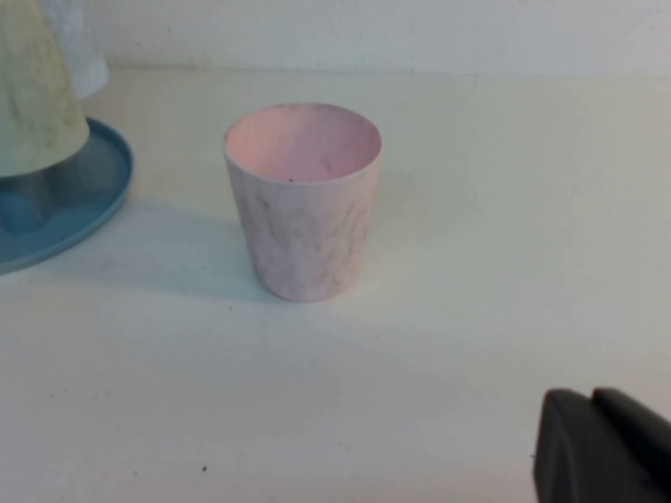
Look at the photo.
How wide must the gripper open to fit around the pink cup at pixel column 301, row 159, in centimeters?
about 6.9 centimeters
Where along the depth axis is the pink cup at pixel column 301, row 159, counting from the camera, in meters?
about 0.369 meters
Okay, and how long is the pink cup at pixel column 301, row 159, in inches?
about 4.3 inches
